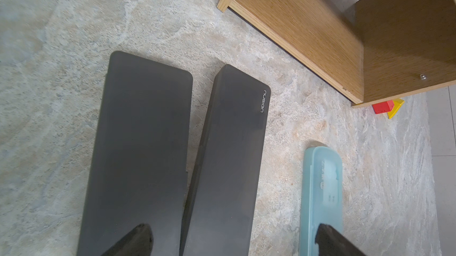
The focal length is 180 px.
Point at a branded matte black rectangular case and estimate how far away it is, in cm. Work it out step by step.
Pixel: (221, 197)
Opposite edges: (194, 170), (258, 179)
Span in pixels = sqrt((258 - 194)^2 + (179 - 170)^2) = 65 px
Physical span ≈ 6.9 cm
Depth = focal length * physical span / span in pixels = 180 * 6.9 / 65 = 19.1 cm
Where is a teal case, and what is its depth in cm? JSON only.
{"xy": [320, 200], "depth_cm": 25.1}
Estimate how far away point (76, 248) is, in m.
0.134
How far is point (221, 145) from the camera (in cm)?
18.2
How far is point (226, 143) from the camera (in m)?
0.185
